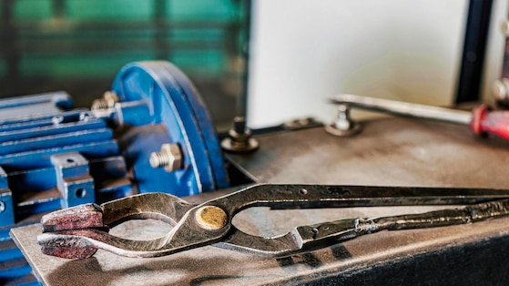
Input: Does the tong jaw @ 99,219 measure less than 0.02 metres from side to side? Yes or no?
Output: no
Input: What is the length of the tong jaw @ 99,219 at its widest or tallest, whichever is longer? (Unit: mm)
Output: roughly 133 millimetres
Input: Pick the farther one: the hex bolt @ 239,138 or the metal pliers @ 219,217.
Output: the hex bolt
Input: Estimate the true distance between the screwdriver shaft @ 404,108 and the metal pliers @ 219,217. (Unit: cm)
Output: roughly 37.8 centimetres
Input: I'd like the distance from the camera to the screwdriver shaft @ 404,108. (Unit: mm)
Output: roughly 1169 millimetres
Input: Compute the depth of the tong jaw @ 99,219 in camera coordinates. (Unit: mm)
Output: roughly 823 millimetres
